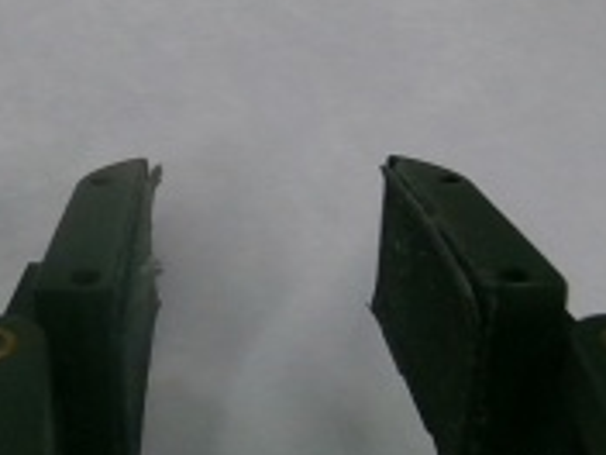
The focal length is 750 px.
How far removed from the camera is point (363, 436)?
11.7 centimetres

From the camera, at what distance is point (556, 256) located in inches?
6.88

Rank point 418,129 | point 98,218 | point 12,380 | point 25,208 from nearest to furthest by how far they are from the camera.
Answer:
1. point 12,380
2. point 98,218
3. point 25,208
4. point 418,129

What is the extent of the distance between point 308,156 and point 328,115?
0.015m

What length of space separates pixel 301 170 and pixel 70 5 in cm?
6.0

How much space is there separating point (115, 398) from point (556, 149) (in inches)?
5.73

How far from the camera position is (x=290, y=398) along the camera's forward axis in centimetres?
11.5

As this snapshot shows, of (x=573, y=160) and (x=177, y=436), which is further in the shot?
(x=573, y=160)

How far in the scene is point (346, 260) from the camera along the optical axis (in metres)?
0.138

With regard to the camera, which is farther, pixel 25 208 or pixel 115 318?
pixel 25 208

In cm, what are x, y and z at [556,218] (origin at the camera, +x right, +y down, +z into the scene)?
(5.6, -0.2, 18.0)

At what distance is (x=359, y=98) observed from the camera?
0.171 m

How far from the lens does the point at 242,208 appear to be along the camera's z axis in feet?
0.445

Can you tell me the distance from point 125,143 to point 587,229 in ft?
0.358

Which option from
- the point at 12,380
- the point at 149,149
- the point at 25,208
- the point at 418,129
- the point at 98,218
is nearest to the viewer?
the point at 12,380

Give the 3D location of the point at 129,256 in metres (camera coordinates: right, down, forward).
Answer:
(-0.019, 0.003, 0.081)

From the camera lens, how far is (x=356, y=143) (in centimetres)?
16.4

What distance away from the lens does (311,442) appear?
112 mm

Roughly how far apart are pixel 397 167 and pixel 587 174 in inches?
4.17

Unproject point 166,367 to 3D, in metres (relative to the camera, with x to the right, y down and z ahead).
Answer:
(-0.020, 0.020, 0.109)

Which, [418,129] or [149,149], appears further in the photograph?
[418,129]

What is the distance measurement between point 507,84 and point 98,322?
0.484 feet

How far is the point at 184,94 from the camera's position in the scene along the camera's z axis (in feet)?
0.492
